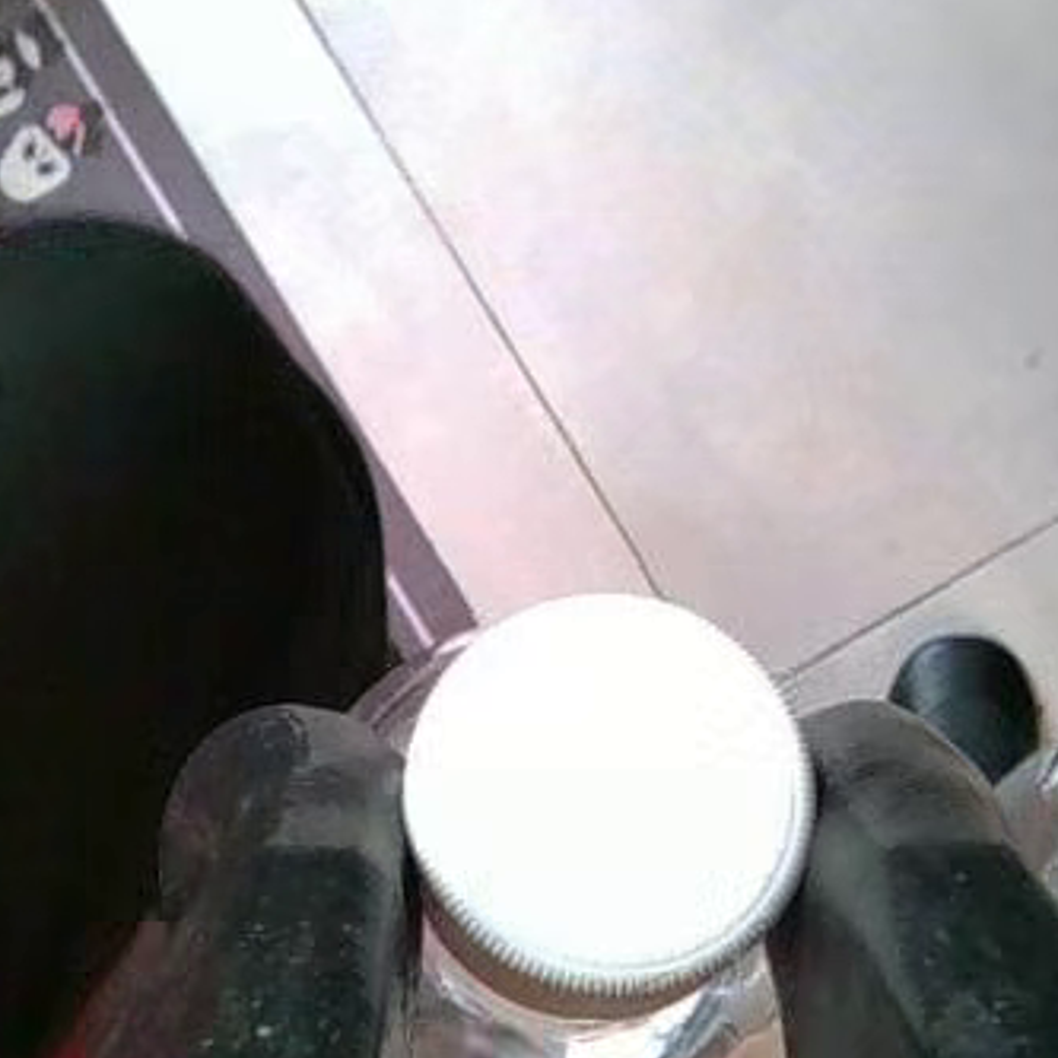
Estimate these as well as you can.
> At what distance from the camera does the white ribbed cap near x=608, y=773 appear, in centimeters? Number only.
8.7
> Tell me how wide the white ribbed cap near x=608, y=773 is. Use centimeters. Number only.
2.9
